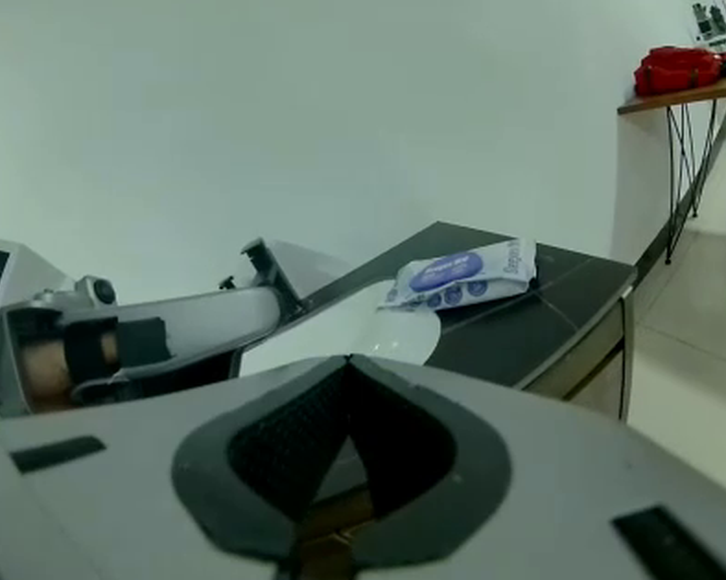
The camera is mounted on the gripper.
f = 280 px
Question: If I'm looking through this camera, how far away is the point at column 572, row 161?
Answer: It's 71.3 cm away.

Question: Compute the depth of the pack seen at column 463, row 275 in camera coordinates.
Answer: 35.1 cm, roughly.

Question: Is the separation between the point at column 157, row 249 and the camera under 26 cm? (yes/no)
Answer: no

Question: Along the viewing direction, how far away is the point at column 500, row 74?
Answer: Roughly 58.1 cm from the viewpoint.

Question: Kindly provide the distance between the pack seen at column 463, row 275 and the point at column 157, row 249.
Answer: 64.3 cm

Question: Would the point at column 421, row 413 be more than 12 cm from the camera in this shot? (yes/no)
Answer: no

